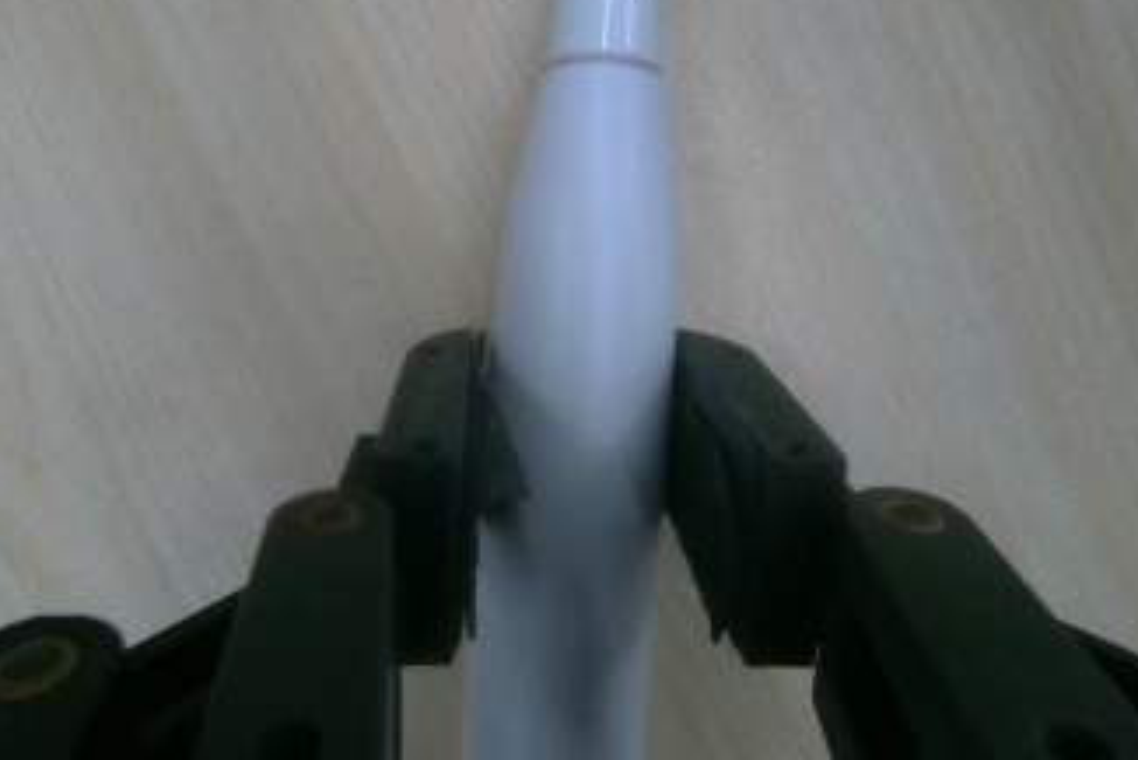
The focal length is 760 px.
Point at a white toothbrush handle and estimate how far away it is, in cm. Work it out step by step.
Pixel: (579, 355)
Endpoints: (490, 334), (675, 347)
Size in pixels = sqrt((675 - 490)^2 + (347 - 334)^2) = 185 px
Real size ≈ 2.2 cm
Distance = focal length * real size / size in pixels = 760 * 2.2 / 185 = 9.0 cm
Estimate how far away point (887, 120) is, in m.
0.112
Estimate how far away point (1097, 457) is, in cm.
11.6
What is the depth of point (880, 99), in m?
0.112
